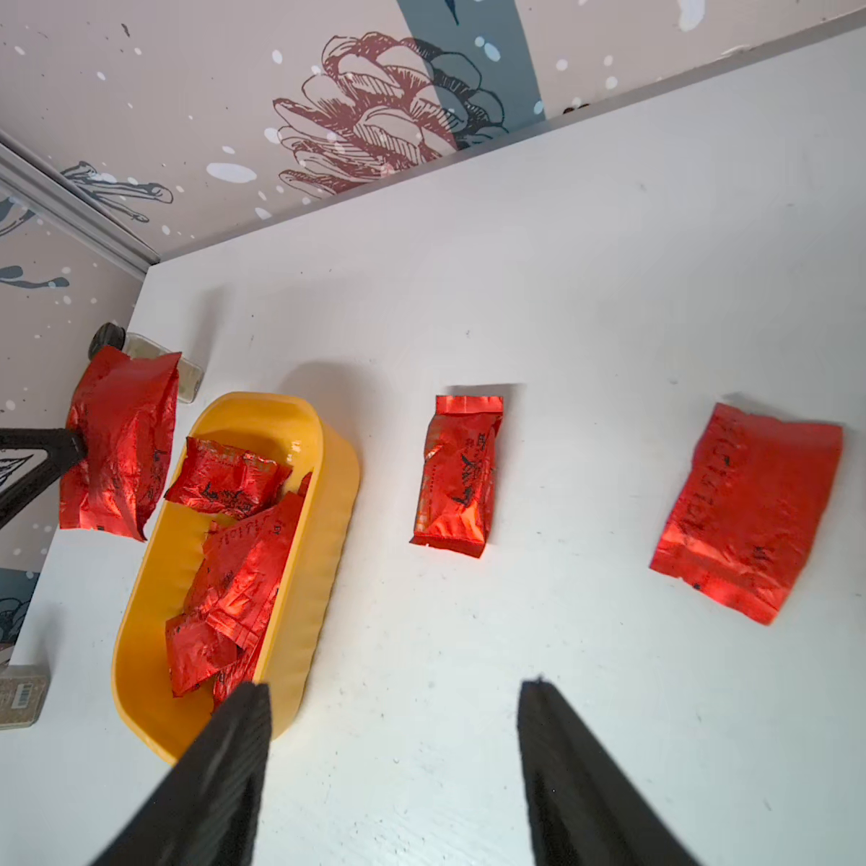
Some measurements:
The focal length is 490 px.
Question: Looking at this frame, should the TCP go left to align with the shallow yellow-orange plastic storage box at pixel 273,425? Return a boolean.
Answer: True

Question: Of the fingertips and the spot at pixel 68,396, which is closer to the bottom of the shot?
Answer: The fingertips.

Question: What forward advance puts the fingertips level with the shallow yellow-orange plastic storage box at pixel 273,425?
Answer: About 31.4 centimeters.

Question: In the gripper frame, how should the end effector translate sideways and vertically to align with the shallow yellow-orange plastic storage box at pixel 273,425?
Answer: 10.2 centimeters to the left and 9.7 centimeters down.

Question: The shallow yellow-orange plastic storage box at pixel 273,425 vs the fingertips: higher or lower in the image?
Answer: Higher.

